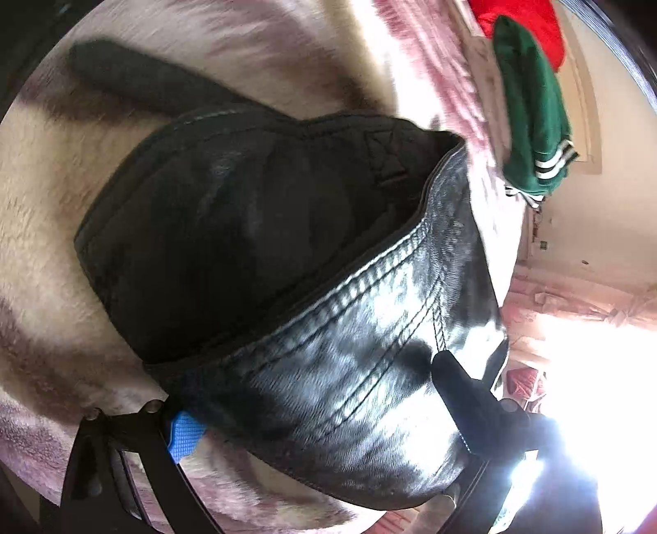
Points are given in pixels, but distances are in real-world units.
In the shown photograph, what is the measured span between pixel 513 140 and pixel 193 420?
20.50 inches

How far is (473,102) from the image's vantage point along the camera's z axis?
25.9cm

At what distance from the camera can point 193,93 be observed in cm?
6.2

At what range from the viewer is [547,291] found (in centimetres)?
109.7

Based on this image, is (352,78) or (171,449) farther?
(352,78)

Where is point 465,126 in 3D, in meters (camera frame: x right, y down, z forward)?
(0.158, -0.174, 0.230)

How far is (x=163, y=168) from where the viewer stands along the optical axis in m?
0.061

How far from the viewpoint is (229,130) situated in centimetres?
7.3

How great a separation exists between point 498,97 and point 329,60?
39.2 cm

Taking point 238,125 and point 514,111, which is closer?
point 238,125

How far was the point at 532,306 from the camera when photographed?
1.130 metres

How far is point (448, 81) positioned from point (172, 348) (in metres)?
0.316

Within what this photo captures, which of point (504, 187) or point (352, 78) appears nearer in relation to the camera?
point (352, 78)

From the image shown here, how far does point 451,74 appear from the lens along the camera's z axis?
0.649 feet

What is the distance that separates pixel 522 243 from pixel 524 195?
1260mm

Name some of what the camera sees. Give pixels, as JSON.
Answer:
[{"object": "black leather jacket", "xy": [263, 229]}]

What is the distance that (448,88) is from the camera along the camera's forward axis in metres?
0.191

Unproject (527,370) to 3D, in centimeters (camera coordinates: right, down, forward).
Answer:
(103.1, 49.6, 96.5)
